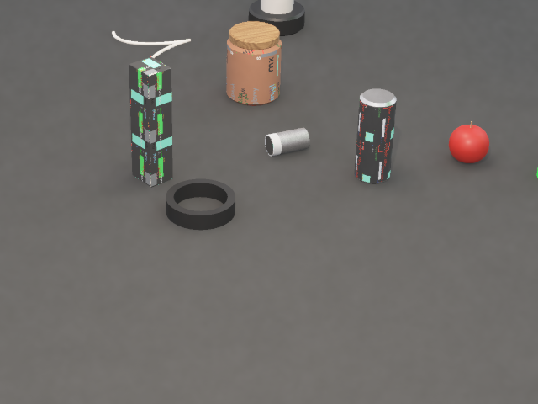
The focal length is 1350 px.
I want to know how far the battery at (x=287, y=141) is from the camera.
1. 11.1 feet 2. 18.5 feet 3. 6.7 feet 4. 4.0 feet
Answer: 3.
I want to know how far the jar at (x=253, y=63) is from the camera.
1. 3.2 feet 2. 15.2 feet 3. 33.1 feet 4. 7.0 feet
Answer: 4.
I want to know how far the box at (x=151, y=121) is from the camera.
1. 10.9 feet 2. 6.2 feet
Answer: 2.
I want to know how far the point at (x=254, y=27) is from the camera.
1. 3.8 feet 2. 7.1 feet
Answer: 2.
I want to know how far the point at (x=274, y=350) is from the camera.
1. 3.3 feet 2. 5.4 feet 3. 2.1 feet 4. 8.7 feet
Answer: 2.
